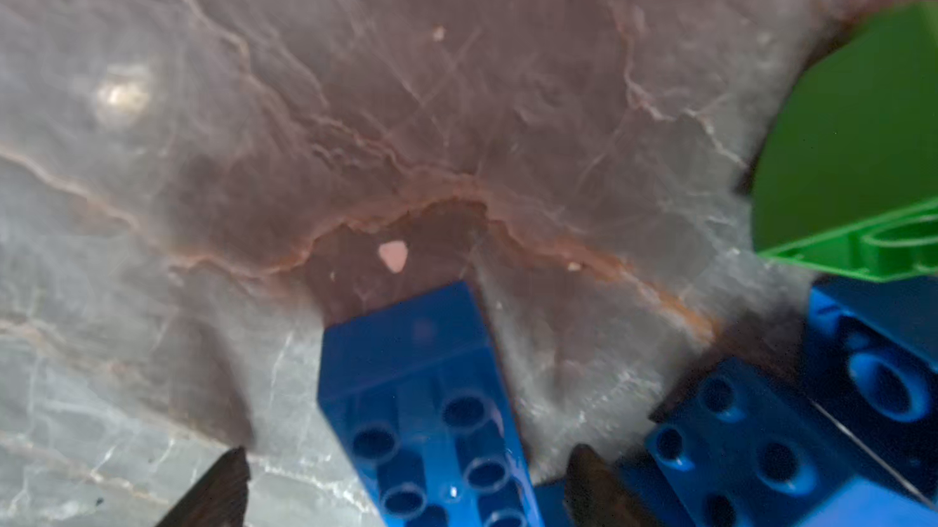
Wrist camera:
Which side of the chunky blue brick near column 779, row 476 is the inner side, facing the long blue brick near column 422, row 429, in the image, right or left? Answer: left
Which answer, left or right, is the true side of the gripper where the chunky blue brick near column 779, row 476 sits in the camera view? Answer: right
